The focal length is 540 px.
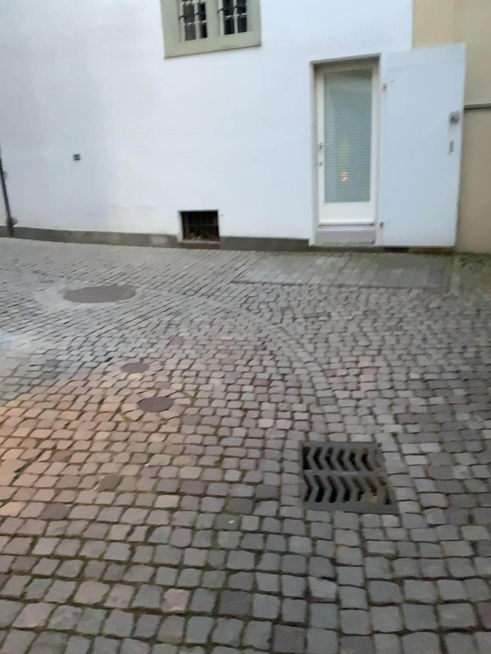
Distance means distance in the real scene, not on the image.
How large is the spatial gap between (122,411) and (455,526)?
5.90 ft

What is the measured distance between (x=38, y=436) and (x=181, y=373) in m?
1.02

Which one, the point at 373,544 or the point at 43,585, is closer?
the point at 43,585

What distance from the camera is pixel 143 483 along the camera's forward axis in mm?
2381

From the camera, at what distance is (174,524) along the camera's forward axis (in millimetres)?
2113

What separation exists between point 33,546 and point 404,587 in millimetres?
1328

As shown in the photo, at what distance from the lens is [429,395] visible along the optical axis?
10.2 ft

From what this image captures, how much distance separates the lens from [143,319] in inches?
181

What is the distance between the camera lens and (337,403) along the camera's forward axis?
312cm

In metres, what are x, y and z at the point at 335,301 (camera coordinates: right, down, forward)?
(0.78, -0.16, 4.66)

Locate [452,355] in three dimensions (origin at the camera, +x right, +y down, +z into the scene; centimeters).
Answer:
(137, 23, 355)

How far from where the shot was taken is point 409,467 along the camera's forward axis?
97.5 inches

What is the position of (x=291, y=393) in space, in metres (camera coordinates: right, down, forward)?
(0.28, 0.44, 3.25)

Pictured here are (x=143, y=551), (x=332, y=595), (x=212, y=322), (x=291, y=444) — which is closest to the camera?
(x=332, y=595)

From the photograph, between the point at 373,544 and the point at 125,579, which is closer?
the point at 125,579

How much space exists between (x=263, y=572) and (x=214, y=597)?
0.20 m

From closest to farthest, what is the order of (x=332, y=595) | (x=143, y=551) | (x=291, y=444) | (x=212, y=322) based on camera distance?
(x=332, y=595), (x=143, y=551), (x=291, y=444), (x=212, y=322)

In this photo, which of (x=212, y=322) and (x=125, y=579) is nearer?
(x=125, y=579)

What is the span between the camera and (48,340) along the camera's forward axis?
4.29 meters

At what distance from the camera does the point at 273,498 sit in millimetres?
2273

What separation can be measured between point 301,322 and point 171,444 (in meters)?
1.95

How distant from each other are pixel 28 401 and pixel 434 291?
11.0 feet

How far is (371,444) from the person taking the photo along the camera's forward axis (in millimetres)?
2699
